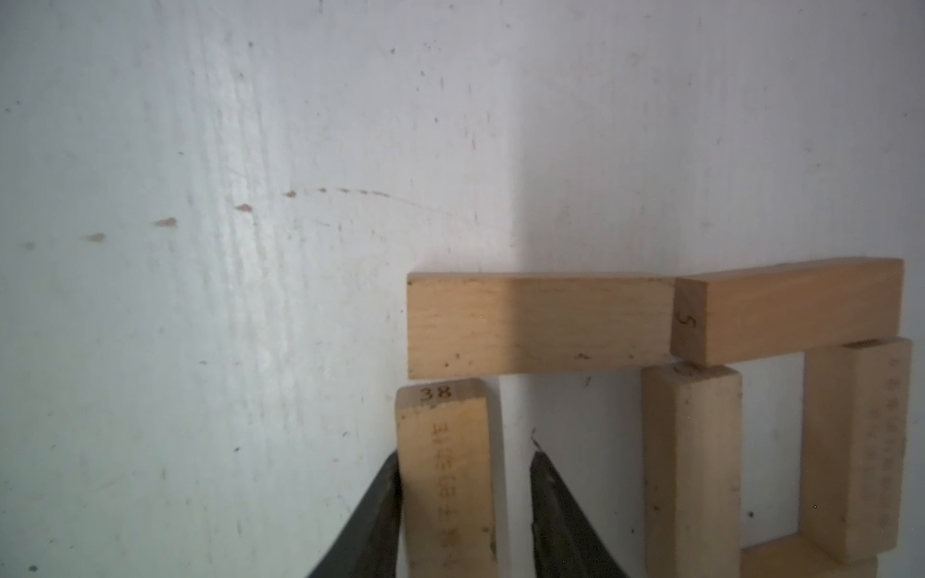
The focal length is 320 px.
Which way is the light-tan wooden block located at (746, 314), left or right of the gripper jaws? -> right
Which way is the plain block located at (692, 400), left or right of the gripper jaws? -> right
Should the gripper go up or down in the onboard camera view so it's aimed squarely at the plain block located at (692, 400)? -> up
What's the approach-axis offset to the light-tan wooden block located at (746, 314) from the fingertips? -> ~0.021 metres
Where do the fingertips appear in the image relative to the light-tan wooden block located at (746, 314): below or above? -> below
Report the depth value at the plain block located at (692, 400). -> ~0.097 metres
